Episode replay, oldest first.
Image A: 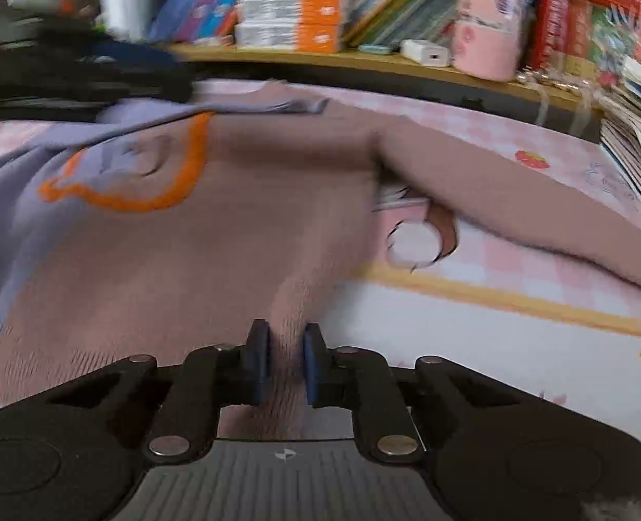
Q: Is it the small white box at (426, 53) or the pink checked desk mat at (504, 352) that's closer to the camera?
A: the pink checked desk mat
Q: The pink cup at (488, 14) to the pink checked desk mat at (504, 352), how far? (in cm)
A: 38.8 cm
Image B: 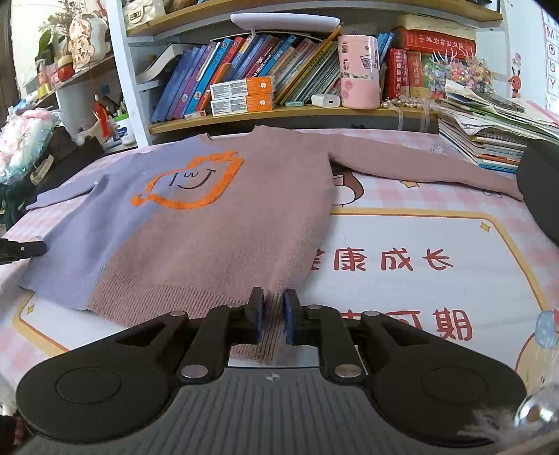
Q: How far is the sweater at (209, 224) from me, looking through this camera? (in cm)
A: 21.8 cm
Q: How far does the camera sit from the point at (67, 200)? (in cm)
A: 41.4 cm
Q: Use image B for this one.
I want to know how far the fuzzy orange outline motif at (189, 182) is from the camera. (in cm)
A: 33.2 cm
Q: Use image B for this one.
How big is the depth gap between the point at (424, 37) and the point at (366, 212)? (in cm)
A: 15.2 cm
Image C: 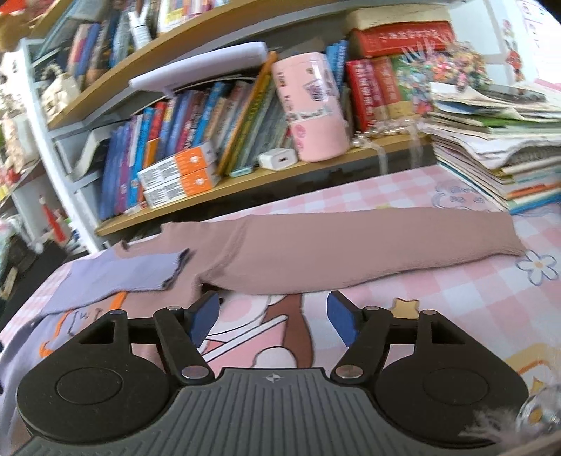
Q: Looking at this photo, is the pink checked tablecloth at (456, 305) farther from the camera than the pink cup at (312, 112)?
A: no
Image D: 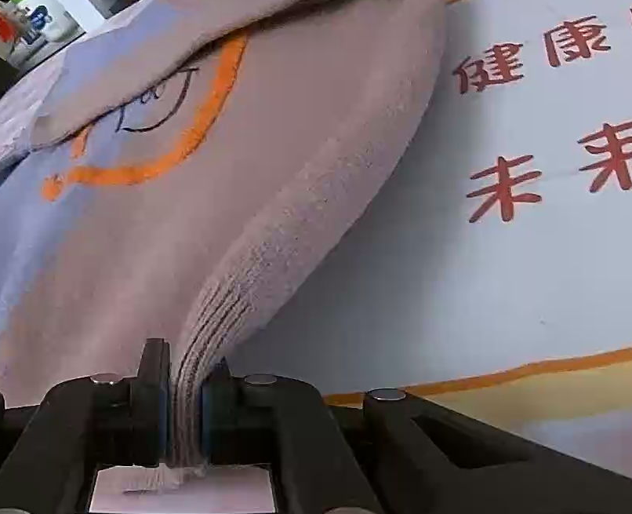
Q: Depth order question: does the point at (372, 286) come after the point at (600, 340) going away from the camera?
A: yes
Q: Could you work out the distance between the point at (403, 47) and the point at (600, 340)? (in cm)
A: 12.3 cm
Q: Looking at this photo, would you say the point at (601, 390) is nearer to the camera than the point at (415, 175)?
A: yes
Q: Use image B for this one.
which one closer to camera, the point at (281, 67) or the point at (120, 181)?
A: the point at (120, 181)
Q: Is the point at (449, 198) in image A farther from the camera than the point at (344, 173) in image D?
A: yes
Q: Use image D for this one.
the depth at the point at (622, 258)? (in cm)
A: 13.4 cm
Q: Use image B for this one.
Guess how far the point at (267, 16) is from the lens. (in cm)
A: 36.9 cm
